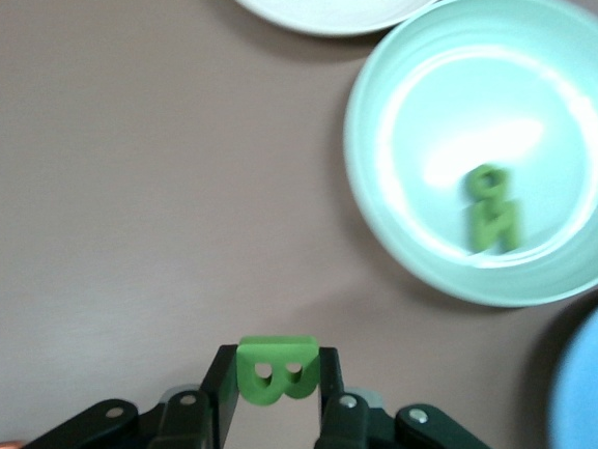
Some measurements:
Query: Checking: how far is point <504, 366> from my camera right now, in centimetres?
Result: 25.3 centimetres, roughly.
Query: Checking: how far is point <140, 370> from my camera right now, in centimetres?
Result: 25.1 centimetres, roughly.
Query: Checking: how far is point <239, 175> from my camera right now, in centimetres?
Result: 26.6 centimetres, roughly.
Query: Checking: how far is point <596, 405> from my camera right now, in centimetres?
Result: 24.4 centimetres, roughly.
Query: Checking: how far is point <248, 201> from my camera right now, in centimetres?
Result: 26.4 centimetres, roughly.
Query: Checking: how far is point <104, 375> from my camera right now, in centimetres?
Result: 25.1 centimetres, roughly.
